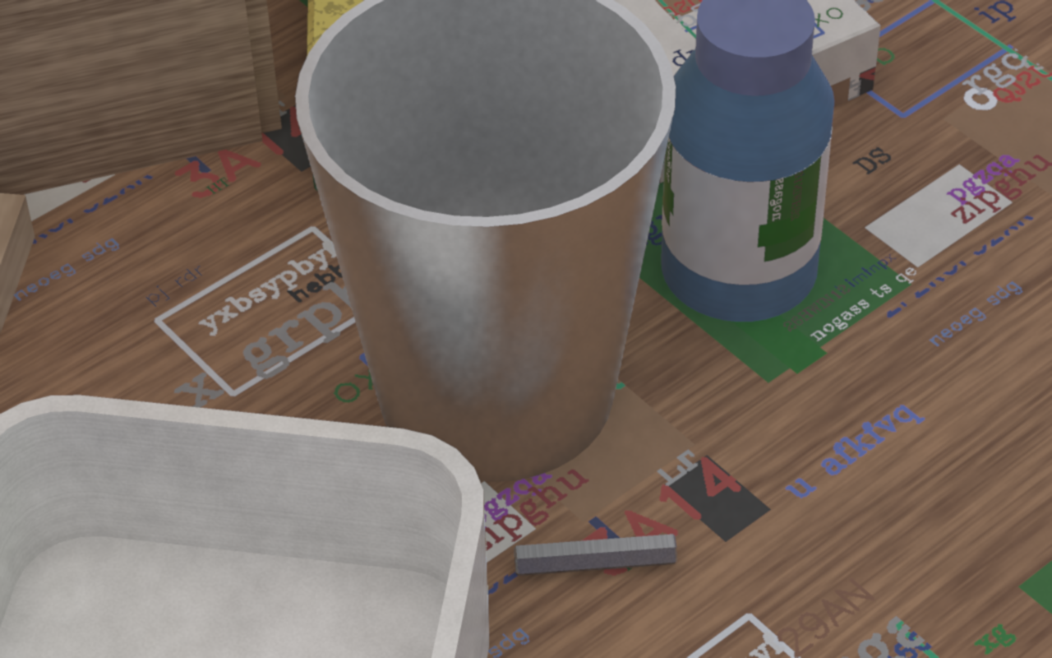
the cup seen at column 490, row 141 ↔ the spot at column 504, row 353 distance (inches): 2.9
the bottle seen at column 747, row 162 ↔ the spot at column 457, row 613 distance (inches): 6.1
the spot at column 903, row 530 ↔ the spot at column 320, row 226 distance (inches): 7.5
